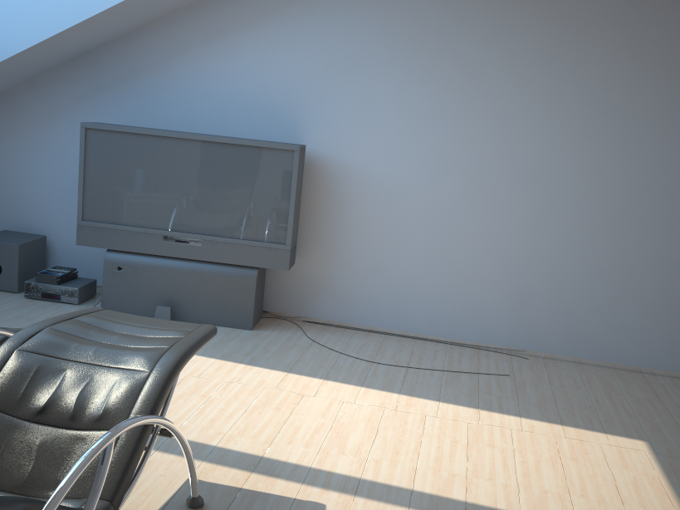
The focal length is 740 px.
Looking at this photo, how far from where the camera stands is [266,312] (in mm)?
6154

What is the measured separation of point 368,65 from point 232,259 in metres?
1.82

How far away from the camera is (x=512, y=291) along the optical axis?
5.75 meters

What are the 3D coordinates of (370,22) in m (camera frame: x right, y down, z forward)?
(0.23, -1.77, 5.63)

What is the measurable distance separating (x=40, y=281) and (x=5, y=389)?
3.43 meters

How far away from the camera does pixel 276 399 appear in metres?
4.38

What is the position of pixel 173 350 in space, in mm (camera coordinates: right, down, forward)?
(-650, 376, 2881)

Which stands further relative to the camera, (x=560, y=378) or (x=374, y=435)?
(x=560, y=378)

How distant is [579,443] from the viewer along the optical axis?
4196mm

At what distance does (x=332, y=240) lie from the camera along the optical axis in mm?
5952

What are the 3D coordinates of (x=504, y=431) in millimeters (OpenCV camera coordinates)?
(952, 1022, 4249)

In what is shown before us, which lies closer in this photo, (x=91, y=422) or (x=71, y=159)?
(x=91, y=422)

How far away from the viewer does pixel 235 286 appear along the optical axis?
566 centimetres

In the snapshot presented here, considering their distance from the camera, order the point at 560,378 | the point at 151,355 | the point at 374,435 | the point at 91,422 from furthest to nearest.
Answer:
the point at 560,378, the point at 374,435, the point at 151,355, the point at 91,422

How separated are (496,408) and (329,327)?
1799 mm

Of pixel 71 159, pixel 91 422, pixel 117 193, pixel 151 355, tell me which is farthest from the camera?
pixel 71 159

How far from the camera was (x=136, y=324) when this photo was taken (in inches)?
129

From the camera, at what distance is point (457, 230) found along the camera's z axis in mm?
5756

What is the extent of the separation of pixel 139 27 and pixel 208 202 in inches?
62.8

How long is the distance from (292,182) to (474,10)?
1854 mm

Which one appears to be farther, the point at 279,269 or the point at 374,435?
the point at 279,269

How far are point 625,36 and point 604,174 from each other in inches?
39.3

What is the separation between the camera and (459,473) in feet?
12.0
